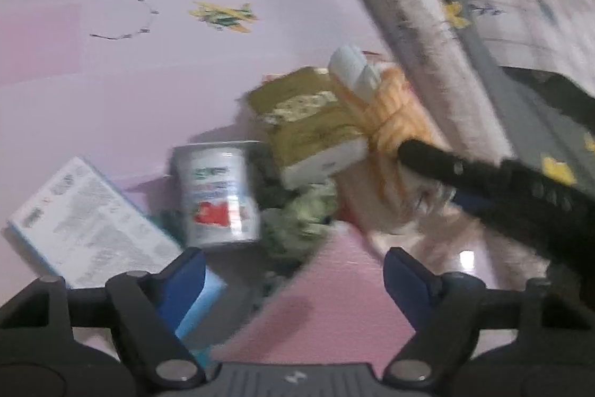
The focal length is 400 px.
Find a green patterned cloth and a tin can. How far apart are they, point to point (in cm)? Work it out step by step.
Green patterned cloth: pixel (298, 216), depth ≈ 22.1 cm
Tin can: pixel (218, 196), depth ≈ 23.1 cm
Gap in the image plane ≈ 4.8 cm
Depth gap = 23.1 - 22.1 = 1.0 cm
Distance = sqrt(gap in the image plane^2 + depth gap^2) = sqrt(4.8^2 + 1.0^2) = 4.9 cm
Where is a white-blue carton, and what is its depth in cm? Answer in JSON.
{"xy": [89, 223], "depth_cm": 22.1}
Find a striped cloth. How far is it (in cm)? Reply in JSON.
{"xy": [388, 113], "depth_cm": 23.5}
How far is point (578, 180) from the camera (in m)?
0.41
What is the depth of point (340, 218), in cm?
26.1
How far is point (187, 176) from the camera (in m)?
0.23
